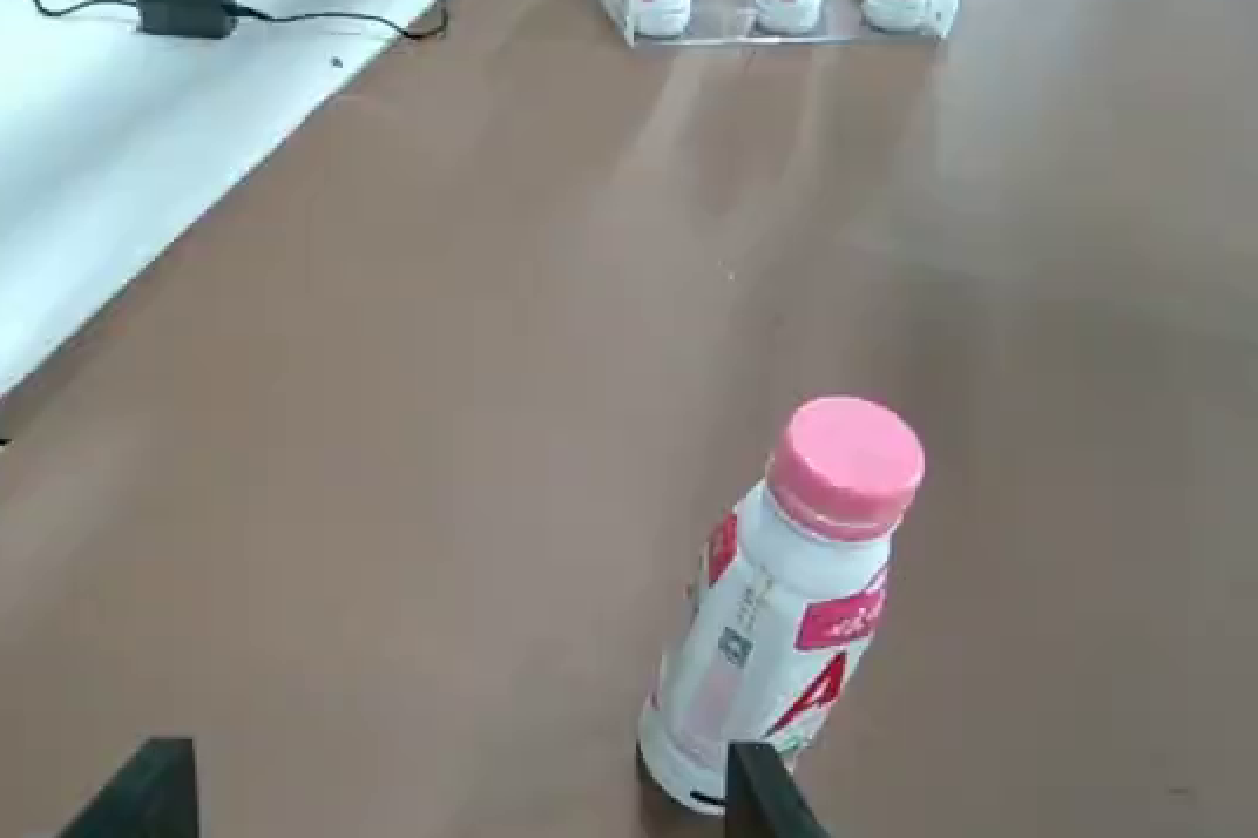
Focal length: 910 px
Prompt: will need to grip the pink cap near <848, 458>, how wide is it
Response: 39 mm

